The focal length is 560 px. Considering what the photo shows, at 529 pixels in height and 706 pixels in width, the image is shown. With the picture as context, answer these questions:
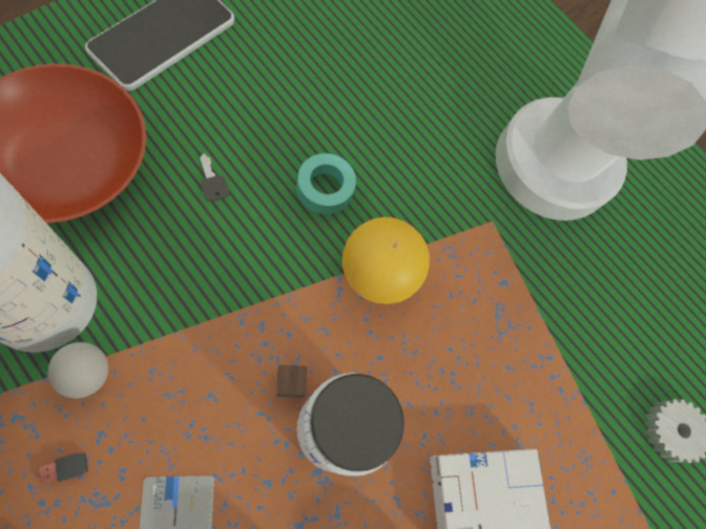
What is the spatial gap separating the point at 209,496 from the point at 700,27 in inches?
18.82

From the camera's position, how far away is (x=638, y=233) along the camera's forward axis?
0.58m

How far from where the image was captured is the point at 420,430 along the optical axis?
0.48 metres

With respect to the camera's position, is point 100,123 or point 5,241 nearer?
point 5,241

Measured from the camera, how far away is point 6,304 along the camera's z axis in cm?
34.3

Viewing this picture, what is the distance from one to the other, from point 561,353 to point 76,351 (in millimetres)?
417

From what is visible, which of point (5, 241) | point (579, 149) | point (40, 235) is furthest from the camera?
point (579, 149)

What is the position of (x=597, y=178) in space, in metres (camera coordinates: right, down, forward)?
(0.237, -0.083, 0.549)

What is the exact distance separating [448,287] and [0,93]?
1.442 feet

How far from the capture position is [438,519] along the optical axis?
45.0 centimetres

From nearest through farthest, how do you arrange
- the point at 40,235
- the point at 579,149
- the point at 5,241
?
the point at 5,241
the point at 40,235
the point at 579,149

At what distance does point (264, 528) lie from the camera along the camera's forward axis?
1.423 ft

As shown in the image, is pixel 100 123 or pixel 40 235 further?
pixel 100 123

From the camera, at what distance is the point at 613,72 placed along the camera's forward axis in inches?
15.69

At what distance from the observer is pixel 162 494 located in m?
0.43

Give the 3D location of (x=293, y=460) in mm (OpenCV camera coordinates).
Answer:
(-49, 160, 453)

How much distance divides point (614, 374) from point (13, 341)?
510mm

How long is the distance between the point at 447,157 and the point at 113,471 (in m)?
0.42

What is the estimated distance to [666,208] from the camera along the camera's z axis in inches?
23.36

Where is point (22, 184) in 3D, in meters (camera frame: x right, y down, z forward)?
(-0.295, -0.072, 0.488)

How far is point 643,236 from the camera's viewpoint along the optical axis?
1.894 ft

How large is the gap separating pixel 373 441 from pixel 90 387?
22.1 cm
